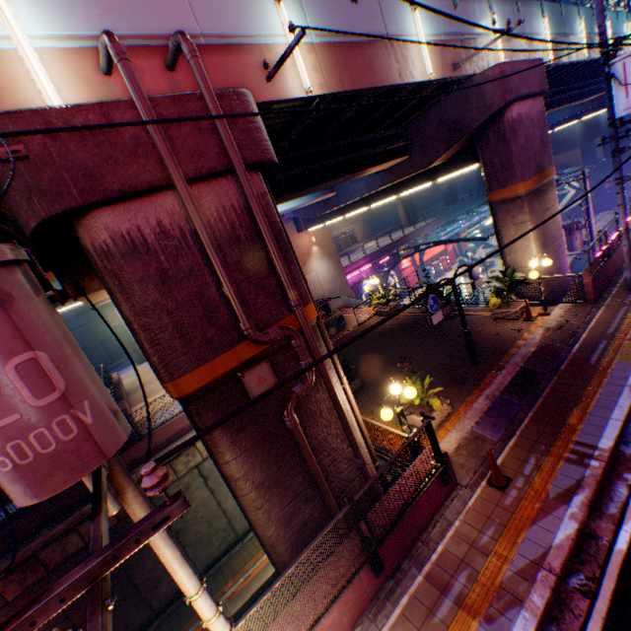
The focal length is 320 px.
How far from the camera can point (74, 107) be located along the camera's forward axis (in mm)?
4340

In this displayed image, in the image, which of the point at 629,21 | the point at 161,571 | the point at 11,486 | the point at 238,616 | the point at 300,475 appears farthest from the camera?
the point at 629,21

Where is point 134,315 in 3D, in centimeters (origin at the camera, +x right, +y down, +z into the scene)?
(-283, 1, 494)

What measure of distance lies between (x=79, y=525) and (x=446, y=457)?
13.6 metres

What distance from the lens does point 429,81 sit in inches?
394

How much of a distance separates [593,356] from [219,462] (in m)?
10.8

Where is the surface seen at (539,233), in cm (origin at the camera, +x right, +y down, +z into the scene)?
(925, -339, 1301)

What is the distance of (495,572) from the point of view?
18.0 feet

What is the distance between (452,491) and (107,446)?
7.32 m

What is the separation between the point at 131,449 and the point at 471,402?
13016 mm

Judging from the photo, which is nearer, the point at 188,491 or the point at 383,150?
the point at 383,150

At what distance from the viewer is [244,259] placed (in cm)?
582

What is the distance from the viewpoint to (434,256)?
4375 centimetres

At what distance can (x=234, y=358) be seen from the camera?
573 centimetres

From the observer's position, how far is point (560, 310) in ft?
39.6

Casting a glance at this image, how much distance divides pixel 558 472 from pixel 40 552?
1641cm

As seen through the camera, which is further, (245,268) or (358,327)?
(358,327)

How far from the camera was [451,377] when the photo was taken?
35.6 feet

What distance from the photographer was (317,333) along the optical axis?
6.92m

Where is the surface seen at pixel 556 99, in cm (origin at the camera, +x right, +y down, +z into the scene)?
(1760, -1580, 2303)

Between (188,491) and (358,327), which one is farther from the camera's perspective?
(358,327)

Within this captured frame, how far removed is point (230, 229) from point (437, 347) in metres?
10.3

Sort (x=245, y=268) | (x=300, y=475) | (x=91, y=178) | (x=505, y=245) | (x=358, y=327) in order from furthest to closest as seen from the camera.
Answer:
(x=358, y=327), (x=300, y=475), (x=245, y=268), (x=91, y=178), (x=505, y=245)
